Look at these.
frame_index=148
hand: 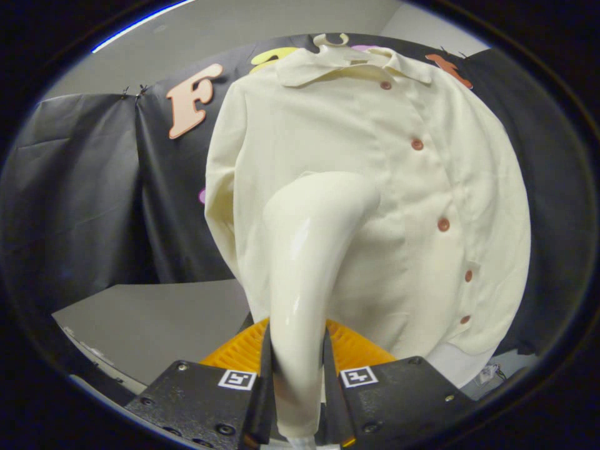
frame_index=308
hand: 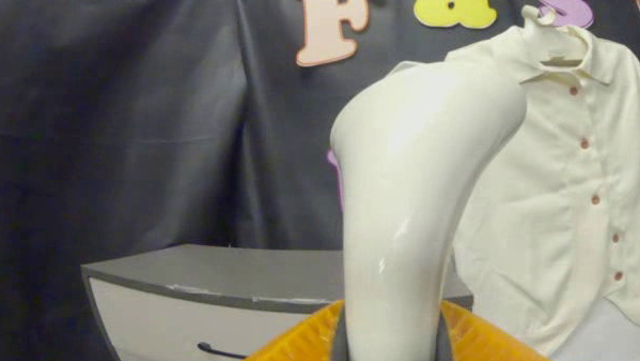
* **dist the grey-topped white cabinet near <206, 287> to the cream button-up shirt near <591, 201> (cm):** 54.8
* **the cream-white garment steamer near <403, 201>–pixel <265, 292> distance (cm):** 31.5
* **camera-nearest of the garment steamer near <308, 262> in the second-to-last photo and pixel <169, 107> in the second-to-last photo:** garment steamer near <308, 262> in the second-to-last photo
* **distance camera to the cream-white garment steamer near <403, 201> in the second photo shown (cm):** 11.5
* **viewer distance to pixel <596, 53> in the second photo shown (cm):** 42.2
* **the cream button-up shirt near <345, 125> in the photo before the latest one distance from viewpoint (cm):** 18.7
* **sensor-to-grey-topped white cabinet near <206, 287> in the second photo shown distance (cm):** 40.0
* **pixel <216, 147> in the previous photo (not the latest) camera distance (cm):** 20.5
